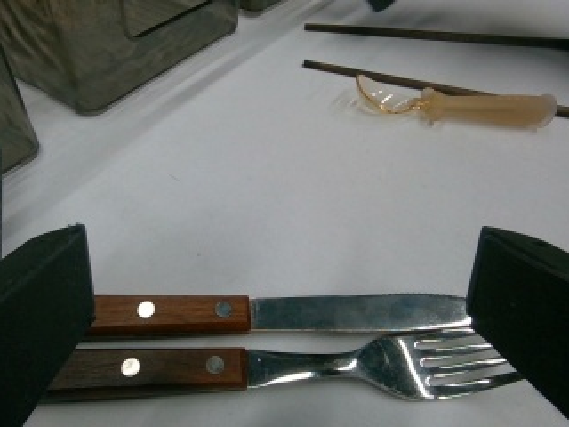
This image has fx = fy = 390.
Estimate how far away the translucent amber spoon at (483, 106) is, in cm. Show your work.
Actual span ~ 11.9 cm
Edge pixels: (361, 94), (554, 114)
Span in the image = sqrt((554 - 361)**2 + (114 - 94)**2) = 194 px
Distance = focal length * actual span / span in the image = 390 * 11.9 / 194 = 23.9 cm
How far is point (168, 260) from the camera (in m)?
0.161
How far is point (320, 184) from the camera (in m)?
0.198
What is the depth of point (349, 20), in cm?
32.7
